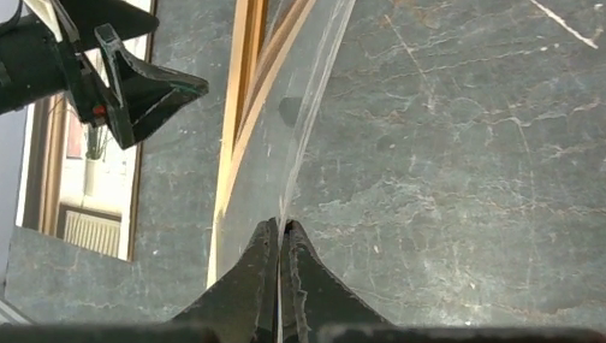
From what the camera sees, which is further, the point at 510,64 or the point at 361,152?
the point at 361,152

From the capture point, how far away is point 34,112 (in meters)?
0.749

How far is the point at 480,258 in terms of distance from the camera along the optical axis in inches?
13.01

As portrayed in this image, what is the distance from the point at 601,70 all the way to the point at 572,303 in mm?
132

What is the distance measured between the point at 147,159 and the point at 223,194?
0.132 meters

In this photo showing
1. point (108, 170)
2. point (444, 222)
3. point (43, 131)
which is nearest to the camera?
point (444, 222)

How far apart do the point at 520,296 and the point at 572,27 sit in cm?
16.1

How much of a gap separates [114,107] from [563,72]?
0.932 feet

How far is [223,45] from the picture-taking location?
498 millimetres

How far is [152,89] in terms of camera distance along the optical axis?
370mm

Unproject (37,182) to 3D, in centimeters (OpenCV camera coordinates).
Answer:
(-37.8, 1.5, 72.5)

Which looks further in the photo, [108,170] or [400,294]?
[108,170]

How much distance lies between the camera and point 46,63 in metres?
0.340

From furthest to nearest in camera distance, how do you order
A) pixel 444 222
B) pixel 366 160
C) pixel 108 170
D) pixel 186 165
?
pixel 108 170 → pixel 186 165 → pixel 366 160 → pixel 444 222

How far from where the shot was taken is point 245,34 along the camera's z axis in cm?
45.6

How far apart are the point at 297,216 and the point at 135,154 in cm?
24.0

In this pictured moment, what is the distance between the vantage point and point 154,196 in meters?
0.551

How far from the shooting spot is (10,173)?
0.849 meters

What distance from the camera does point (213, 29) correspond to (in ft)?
1.666

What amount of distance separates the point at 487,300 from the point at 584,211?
0.078m

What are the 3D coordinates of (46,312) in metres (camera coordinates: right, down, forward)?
(-0.347, 0.190, 0.687)

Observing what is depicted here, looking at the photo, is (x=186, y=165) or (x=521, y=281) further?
(x=186, y=165)

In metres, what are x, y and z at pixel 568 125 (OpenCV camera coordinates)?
(0.153, -0.026, 0.304)
